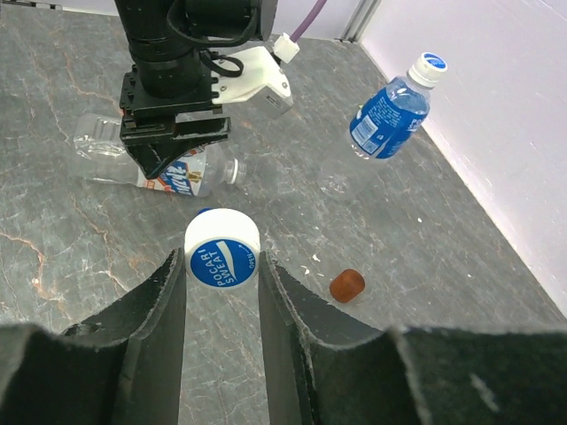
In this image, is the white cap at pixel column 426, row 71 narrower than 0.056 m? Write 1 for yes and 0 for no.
1
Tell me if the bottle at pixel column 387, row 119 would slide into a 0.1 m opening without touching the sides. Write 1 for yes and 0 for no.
1
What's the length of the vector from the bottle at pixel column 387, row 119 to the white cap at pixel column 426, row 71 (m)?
0.059
